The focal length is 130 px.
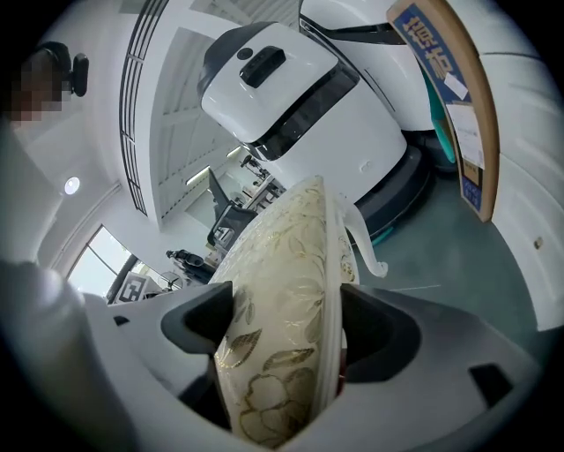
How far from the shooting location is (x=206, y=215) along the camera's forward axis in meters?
4.99

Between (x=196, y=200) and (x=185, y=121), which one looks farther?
(x=196, y=200)

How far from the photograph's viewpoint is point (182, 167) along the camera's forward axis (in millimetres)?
3279

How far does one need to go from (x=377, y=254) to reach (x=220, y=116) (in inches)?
35.10

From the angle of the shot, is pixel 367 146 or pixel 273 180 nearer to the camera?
pixel 367 146

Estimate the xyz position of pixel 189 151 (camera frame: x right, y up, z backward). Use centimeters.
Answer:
(-264.7, 194.6, -300.6)

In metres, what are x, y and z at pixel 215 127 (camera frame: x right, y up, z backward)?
(-2.061, 2.823, -3.273)

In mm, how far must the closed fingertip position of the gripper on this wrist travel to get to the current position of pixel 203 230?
5564

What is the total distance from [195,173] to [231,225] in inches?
161.30

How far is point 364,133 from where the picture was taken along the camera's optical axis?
37.3 cm

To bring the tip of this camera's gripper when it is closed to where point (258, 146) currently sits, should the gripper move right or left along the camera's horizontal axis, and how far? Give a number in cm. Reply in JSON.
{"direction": "left", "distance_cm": 8.6}

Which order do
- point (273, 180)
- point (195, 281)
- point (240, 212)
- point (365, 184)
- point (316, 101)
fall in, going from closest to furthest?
point (316, 101) < point (365, 184) < point (240, 212) < point (273, 180) < point (195, 281)

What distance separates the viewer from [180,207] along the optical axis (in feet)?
14.57

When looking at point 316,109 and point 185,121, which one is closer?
point 316,109

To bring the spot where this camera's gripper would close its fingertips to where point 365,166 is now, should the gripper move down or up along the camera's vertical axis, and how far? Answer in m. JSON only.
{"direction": "up", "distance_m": 0.254}

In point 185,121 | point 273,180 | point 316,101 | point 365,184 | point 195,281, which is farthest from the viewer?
point 195,281

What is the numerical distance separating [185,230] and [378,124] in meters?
5.63

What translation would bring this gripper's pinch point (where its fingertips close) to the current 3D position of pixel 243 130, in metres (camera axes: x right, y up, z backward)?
(-0.140, 0.386, -0.315)

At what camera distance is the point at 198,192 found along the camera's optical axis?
507.4 cm

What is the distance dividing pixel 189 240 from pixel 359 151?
5.42 m

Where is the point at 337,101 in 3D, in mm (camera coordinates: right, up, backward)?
(173, 389, -327)

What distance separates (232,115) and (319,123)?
31.1 cm

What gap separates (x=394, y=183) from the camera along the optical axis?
17.15 inches

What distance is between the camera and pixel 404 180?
1.348 feet

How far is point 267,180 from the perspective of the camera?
5.211 ft

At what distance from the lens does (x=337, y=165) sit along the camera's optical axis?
436mm

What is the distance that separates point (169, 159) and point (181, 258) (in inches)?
98.01
